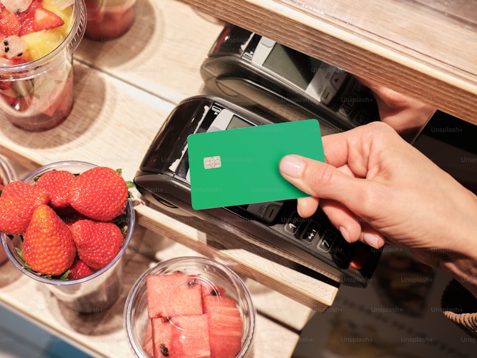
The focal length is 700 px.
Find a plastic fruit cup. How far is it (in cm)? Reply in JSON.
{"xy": [88, 285], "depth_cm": 51.9}
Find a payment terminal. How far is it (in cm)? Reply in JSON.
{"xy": [247, 217], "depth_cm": 46.4}
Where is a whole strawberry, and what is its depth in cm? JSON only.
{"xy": [48, 243], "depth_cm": 44.8}
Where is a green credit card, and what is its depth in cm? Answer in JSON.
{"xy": [248, 162], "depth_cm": 43.9}
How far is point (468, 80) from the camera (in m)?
0.377
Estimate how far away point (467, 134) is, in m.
0.532
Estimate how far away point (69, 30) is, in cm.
47.6
